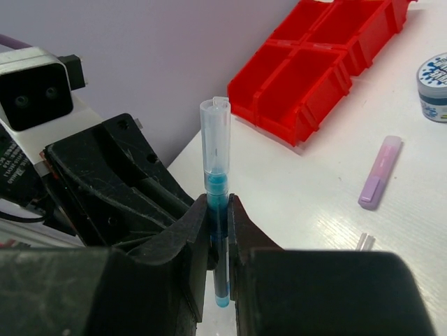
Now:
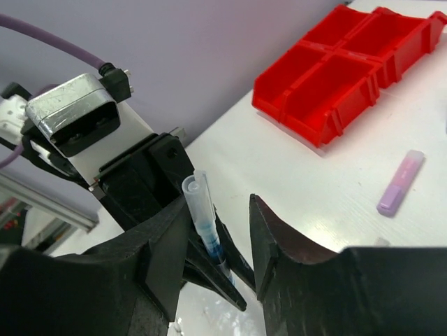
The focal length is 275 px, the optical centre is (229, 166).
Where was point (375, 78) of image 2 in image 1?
[342, 66]
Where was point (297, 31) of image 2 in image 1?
[268, 30]
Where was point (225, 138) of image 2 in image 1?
hidden
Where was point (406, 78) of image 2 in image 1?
[378, 61]
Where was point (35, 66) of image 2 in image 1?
hidden
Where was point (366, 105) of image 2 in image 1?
[340, 95]
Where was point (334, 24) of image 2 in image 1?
[300, 18]
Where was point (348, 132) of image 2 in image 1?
[324, 126]
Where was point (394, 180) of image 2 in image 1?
[373, 170]
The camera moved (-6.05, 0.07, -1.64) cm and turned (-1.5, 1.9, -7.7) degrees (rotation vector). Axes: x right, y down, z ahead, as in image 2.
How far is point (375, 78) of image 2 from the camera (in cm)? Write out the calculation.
In image 1: (342, 66)
Lens distortion: small
With the camera's turn undone = (342, 66) rotated by (1.5, -1.9, 7.7) degrees = (345, 75)
Disparity in x = 345 - 375 = -30 px
Pixels from centre = 345 - 229 = 116 px
Depth = (focal length * move right - pixels from centre * move ahead) / disparity = (275 * (-6.05) - 116 * (-1.64)) / (-30) = (-1663.75 - (-190.24)) / (-30) = -1473.51 / (-30) = 49.1 cm
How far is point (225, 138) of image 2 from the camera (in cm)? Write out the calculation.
In image 1: hidden, so can't triangulate
Depth ≈ 70.9 cm
